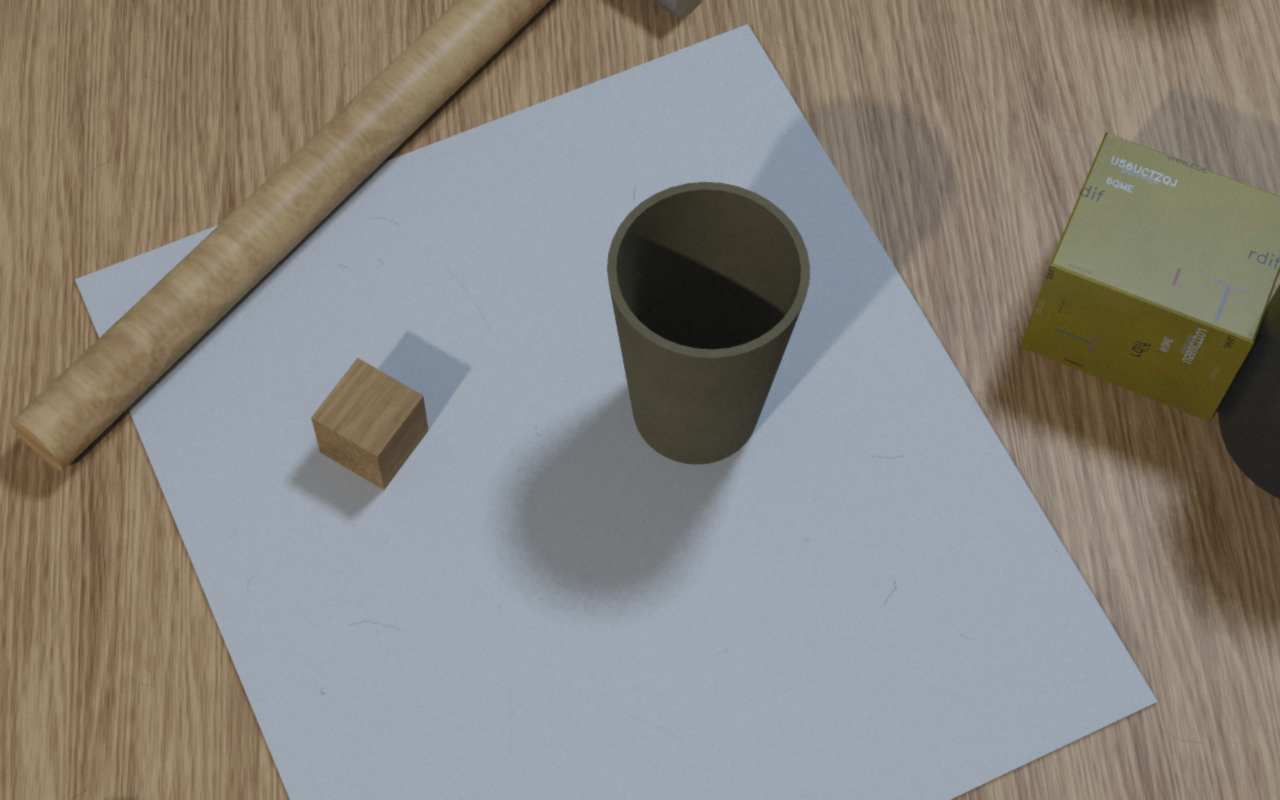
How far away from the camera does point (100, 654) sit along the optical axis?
0.756 metres

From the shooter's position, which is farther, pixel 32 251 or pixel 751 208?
pixel 32 251

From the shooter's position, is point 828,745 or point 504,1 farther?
point 504,1

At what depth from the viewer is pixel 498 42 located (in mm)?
858

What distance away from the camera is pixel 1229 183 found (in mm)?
778

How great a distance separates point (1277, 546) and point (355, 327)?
34.4cm

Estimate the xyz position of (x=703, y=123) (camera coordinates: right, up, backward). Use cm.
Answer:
(2.5, 10.8, -85.8)

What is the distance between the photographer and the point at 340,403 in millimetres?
768

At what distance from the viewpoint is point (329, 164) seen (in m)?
0.819

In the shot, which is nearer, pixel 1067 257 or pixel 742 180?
pixel 1067 257

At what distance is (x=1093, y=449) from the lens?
2.621ft

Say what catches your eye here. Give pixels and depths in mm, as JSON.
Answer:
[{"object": "box", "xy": [1159, 277], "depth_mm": 760}, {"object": "cup", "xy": [704, 298], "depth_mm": 777}]

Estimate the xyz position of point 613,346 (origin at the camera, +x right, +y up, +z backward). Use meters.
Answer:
(-0.010, 0.020, -0.812)

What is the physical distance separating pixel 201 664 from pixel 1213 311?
0.369m

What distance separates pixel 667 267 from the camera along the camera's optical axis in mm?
757

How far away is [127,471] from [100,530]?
2.4cm

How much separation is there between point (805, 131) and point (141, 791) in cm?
35.3

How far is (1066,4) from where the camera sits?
2.917 feet
